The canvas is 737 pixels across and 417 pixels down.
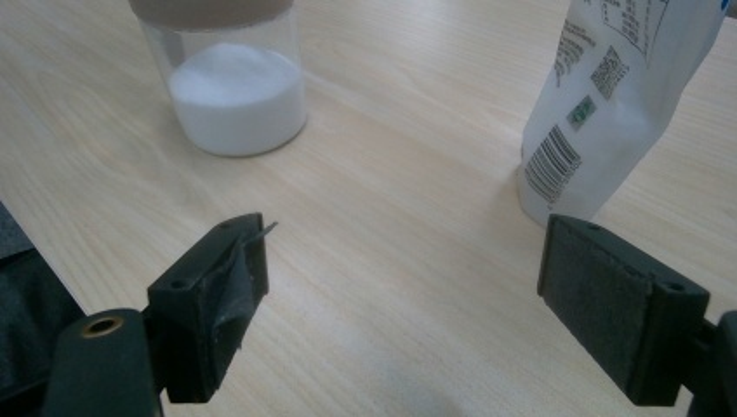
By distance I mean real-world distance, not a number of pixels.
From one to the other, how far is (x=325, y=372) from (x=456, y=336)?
0.053 metres

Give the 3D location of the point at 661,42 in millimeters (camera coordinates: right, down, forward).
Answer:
(91, -52, 117)

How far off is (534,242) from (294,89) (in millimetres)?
156

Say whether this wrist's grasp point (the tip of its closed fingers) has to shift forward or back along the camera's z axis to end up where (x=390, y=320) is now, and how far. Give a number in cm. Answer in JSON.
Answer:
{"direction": "forward", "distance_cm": 4.4}

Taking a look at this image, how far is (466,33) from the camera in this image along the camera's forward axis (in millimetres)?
354

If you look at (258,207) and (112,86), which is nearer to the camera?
(258,207)

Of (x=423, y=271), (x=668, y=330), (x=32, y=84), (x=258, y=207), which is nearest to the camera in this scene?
(x=668, y=330)

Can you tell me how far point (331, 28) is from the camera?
359 millimetres

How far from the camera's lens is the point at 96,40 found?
33.4 cm

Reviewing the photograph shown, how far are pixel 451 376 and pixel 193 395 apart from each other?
10.1 centimetres

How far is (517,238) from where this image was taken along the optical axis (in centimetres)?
18.7

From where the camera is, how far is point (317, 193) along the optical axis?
0.208 meters

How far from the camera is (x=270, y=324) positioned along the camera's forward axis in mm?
155

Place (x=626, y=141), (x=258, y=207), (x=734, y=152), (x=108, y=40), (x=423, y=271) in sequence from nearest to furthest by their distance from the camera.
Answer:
(x=626, y=141), (x=423, y=271), (x=258, y=207), (x=734, y=152), (x=108, y=40)

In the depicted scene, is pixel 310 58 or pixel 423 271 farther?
pixel 310 58

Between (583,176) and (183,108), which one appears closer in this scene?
(583,176)

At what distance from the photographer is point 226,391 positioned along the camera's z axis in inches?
5.40

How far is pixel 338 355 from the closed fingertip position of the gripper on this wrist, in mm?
64

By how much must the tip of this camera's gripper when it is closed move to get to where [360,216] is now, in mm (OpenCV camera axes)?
(-12, -3, 84)

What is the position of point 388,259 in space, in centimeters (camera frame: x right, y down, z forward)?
(1.0, 2.4, 17.8)

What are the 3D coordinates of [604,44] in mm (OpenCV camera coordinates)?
(93, -64, 147)

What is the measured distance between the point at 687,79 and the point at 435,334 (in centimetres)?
12.3

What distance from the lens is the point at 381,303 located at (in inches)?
6.38

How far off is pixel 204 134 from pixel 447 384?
0.183 meters

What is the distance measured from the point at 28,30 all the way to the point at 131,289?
33.6 cm

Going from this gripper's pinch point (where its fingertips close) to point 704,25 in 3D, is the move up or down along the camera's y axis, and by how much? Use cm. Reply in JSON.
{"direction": "up", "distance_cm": 5.8}

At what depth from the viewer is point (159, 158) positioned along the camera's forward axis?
0.744 ft
